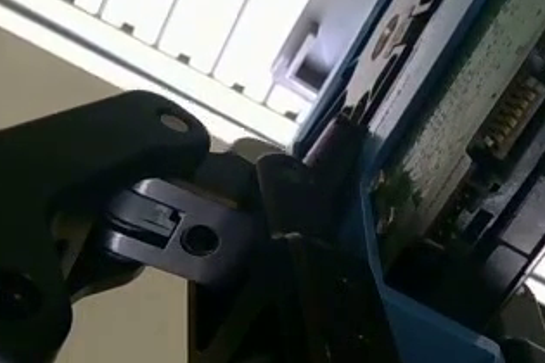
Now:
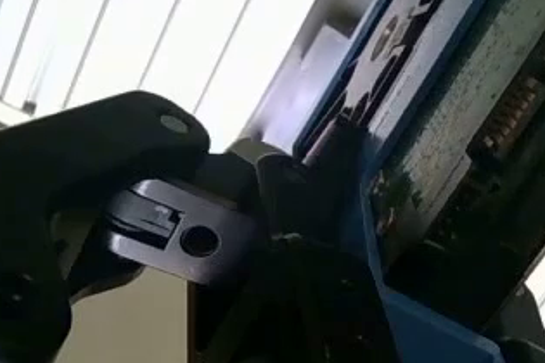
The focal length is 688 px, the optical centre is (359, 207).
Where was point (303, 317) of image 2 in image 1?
on the gripper
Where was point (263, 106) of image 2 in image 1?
out of view
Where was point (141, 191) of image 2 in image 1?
moved
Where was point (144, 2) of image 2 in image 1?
out of view
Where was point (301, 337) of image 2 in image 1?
on the gripper
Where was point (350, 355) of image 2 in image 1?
on the gripper
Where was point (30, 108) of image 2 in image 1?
out of view
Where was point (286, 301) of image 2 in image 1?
on the gripper
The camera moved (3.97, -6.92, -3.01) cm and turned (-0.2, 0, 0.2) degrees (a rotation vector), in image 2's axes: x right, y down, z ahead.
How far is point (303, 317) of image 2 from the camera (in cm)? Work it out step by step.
Same point in image 1: it moves with the camera, so can't triangulate
Depth by eye ≈ 8.4 cm
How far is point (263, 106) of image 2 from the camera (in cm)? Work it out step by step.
Same point in image 1: out of view, so can't triangulate
Depth by eye ≈ 47.7 cm
